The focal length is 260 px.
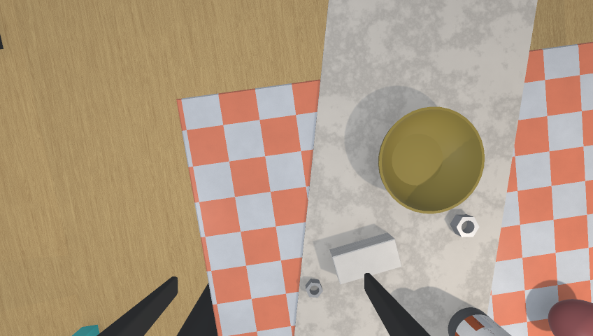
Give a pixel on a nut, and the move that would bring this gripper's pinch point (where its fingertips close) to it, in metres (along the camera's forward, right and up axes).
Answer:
[316, 292], offset (0.198, 0.039, -0.100)

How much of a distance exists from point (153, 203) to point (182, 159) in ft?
0.782

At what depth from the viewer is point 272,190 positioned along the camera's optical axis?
0.331 metres

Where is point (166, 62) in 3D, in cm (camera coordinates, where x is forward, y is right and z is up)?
(110.3, -55.4, 45.0)

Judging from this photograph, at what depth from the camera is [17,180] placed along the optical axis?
1123mm

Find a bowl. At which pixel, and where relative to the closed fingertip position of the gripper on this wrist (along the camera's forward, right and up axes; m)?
(431, 159), offset (0.190, 0.184, 0.071)

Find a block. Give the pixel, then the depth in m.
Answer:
(366, 257), 0.313 m

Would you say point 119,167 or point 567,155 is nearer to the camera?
point 567,155

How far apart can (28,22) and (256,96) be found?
4.610 feet

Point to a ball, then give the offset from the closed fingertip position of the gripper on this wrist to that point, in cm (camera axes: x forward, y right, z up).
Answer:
(571, 318), offset (17.7, 34.7, -12.1)

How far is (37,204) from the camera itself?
1.134 meters

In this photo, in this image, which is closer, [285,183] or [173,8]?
[285,183]

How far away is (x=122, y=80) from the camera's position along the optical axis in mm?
1103

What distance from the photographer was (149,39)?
1.094 m

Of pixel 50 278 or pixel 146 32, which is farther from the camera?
pixel 50 278

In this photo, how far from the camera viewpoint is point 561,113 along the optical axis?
1.095 ft

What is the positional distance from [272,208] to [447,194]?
217 mm

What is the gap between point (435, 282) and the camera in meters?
0.344

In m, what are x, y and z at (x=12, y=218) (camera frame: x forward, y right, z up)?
(1.135, -1.251, -0.220)

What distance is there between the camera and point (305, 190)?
33.2 cm

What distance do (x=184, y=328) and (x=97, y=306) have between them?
913 millimetres
